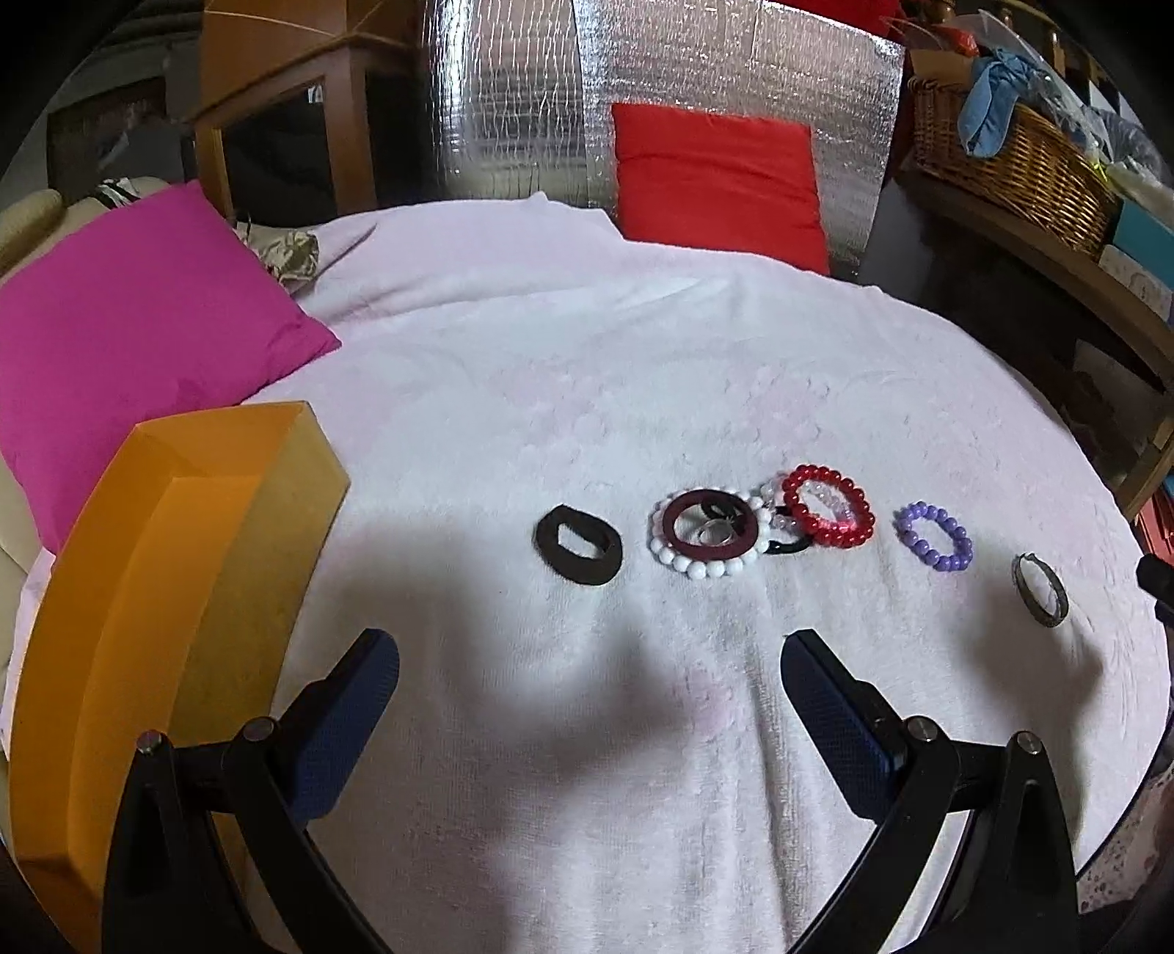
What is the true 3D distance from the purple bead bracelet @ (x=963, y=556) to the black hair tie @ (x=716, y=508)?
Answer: 171 millimeters
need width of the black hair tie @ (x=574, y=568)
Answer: 47 millimeters
